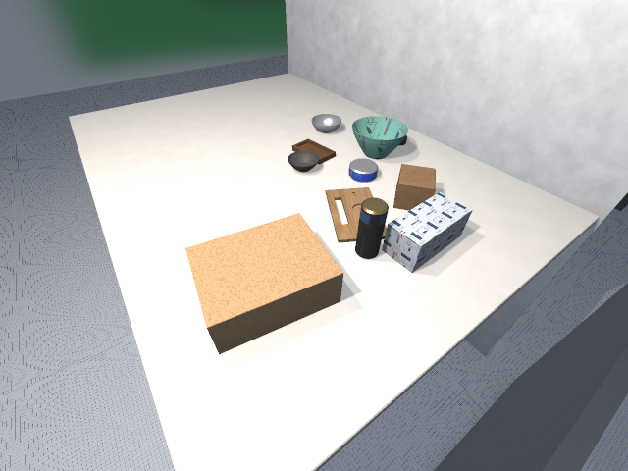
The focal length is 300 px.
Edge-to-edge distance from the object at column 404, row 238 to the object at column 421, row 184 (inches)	0.7
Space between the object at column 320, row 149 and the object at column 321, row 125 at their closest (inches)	2.8
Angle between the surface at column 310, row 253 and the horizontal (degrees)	0
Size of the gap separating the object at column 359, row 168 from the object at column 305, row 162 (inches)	3.7
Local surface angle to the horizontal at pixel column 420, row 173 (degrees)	0
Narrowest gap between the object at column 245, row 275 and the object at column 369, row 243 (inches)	3.7
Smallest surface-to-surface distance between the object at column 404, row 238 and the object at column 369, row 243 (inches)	0.3
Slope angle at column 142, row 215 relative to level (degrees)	0
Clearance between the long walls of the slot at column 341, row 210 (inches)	0.8
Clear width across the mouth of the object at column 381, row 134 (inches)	6.8
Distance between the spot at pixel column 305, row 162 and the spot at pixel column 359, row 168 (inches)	7.1
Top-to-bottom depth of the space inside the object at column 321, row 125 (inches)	1.4
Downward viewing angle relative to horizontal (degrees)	43
